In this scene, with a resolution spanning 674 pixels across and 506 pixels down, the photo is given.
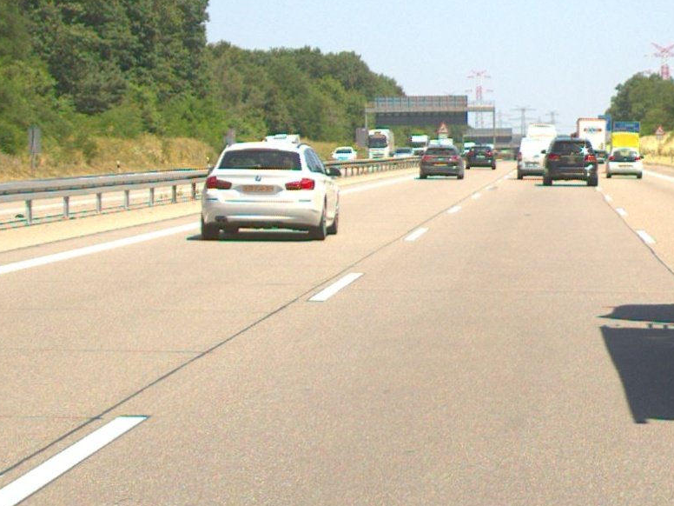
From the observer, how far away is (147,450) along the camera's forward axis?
14412 millimetres

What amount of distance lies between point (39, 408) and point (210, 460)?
2755mm

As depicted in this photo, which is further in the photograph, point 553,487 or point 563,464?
point 563,464

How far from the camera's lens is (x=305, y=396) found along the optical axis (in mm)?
17411

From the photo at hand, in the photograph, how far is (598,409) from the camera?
1670cm

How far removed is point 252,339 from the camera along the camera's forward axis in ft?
72.2

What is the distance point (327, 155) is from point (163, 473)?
29.1m

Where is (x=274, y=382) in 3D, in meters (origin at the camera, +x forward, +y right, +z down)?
(18.33, -0.38, 0.79)

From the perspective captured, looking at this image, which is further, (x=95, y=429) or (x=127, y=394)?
(x=127, y=394)

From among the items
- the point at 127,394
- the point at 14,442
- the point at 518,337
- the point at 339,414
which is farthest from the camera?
the point at 518,337

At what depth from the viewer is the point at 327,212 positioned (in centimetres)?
4248

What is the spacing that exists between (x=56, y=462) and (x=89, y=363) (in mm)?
5968

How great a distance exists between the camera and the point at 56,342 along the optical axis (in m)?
21.7

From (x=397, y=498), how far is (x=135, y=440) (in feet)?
9.00

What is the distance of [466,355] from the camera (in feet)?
68.7

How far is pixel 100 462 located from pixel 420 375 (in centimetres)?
540

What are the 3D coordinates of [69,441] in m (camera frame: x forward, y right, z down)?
(14.90, -1.32, 0.92)

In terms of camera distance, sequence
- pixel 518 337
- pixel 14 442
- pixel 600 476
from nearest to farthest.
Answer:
pixel 600 476
pixel 14 442
pixel 518 337

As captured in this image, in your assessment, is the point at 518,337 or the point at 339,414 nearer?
the point at 339,414

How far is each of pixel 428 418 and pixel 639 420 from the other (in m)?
1.15

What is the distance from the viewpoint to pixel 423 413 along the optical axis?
16.4m

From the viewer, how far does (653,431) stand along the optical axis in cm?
1549

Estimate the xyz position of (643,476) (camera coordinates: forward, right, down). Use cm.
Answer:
(1350, 139, 101)
